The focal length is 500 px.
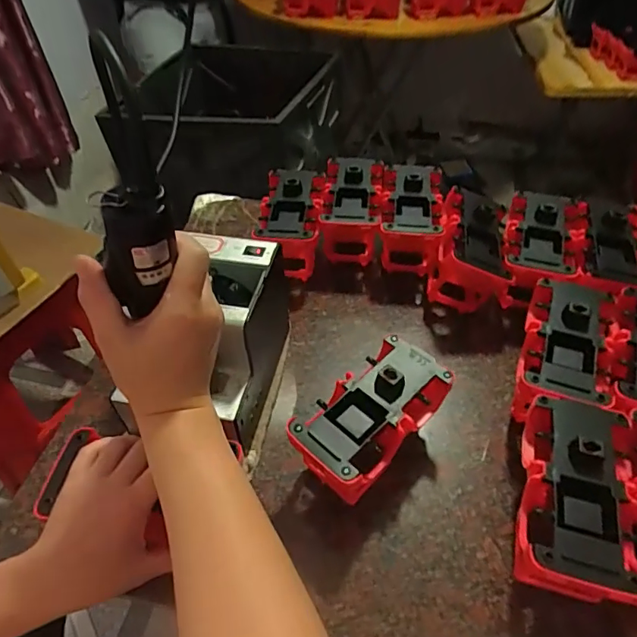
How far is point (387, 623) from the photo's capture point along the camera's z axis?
40.7 cm

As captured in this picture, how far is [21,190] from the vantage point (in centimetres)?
142.3

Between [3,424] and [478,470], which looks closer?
[478,470]

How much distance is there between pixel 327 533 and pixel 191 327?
258 millimetres

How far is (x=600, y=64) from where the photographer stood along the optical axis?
5.679ft

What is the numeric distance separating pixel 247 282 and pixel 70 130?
4.070ft

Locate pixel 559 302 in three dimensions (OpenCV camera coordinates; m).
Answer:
(0.256, -0.017, 0.528)

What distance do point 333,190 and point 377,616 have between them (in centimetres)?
51.1

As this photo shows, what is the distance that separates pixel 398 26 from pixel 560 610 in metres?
1.51

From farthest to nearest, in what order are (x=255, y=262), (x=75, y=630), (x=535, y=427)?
(x=75, y=630) → (x=255, y=262) → (x=535, y=427)

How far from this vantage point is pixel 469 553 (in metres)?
0.44

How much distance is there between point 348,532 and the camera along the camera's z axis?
0.46 m

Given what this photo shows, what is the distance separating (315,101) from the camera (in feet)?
4.03

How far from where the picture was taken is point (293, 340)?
615 millimetres

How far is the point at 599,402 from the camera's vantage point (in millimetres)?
445

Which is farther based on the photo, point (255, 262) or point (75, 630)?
point (75, 630)

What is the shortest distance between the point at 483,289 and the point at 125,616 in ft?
3.23

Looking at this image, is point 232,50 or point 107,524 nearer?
point 107,524

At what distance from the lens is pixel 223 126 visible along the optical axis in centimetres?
104.6

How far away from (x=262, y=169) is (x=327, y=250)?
0.61m

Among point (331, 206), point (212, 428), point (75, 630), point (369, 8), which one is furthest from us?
point (369, 8)

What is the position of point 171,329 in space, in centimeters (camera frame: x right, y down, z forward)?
(-9.1, 0.7, 30.6)

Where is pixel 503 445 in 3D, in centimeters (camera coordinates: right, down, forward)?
(19.3, 13.2, 51.8)
